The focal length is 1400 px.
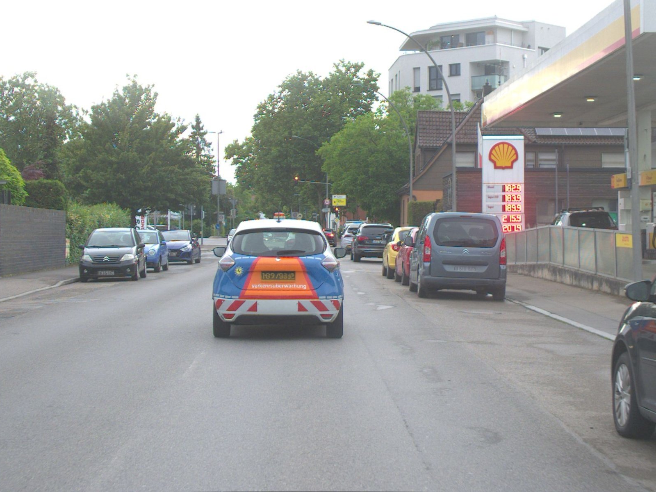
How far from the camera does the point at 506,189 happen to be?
57.5 m

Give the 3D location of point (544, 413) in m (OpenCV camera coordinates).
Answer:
(1.77, 1.36, 11.53)

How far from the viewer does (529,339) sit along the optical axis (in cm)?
1907

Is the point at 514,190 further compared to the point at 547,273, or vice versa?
the point at 514,190

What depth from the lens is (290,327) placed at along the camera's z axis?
57.4 ft

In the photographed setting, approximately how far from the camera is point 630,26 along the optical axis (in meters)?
29.2

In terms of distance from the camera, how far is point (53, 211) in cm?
4388

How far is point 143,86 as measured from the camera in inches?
2900

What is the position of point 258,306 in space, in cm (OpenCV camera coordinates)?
(-86, 74, 1734)

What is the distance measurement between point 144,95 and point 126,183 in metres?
5.56

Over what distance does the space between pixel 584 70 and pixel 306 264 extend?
18177mm

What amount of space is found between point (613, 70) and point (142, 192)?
129 feet

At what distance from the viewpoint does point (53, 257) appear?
44108 millimetres

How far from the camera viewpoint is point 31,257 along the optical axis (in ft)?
133

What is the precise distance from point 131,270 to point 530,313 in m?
16.8

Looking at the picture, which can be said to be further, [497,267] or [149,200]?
[149,200]

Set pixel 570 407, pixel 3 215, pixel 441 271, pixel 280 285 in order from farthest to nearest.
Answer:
pixel 3 215, pixel 441 271, pixel 280 285, pixel 570 407

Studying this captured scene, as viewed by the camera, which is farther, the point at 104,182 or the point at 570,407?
the point at 104,182

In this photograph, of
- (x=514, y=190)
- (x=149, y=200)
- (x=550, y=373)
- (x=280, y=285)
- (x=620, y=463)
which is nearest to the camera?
(x=620, y=463)

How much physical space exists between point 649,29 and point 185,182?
46.6 metres

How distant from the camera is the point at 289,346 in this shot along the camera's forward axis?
1737 centimetres

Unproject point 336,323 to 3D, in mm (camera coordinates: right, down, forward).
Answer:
(103, 952, 17436)

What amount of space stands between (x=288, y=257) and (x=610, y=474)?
9202 mm
